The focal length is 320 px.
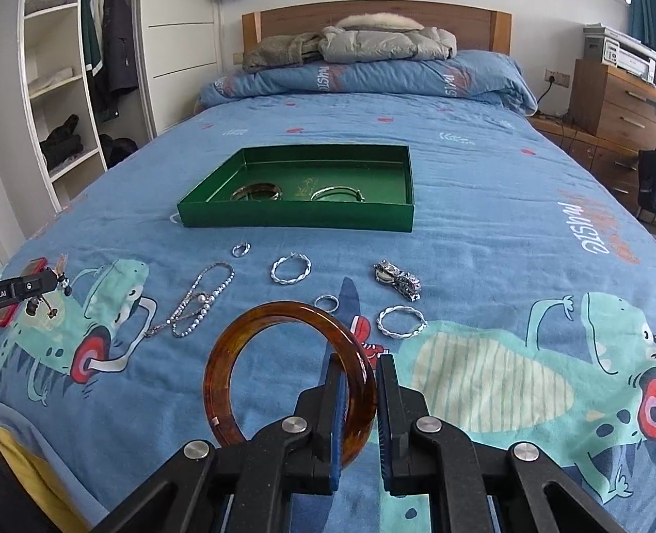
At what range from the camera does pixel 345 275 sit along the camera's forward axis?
0.978 feet

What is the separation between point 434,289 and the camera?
0.28 metres

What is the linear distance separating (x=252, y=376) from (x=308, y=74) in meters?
1.36

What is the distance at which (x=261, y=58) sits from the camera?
122.2 centimetres

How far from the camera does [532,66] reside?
129.8 cm

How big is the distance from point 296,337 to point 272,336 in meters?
0.02

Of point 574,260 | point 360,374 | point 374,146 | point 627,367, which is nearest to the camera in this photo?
point 360,374

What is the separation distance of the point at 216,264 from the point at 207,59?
1.96m

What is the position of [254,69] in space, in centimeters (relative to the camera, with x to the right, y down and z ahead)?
(-36.6, -92.2, 126.1)

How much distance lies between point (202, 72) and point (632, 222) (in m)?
2.14

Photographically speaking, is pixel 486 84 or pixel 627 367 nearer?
pixel 627 367

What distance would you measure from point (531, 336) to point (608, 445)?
117mm

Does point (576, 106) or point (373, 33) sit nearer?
point (373, 33)

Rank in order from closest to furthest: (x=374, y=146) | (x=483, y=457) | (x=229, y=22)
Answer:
(x=483, y=457) < (x=374, y=146) < (x=229, y=22)

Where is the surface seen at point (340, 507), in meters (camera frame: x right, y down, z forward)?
(0.004, 0.144, 0.151)

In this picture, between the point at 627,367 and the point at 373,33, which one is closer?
the point at 627,367

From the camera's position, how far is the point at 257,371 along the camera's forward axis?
22.9 cm

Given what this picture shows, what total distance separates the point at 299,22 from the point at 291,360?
194.5 centimetres

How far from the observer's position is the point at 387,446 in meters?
0.07

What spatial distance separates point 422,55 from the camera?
1111 mm

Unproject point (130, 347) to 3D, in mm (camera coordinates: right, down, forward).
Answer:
(-194, 75, 259)

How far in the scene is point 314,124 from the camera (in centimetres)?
77.8

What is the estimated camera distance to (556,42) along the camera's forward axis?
3.736 ft
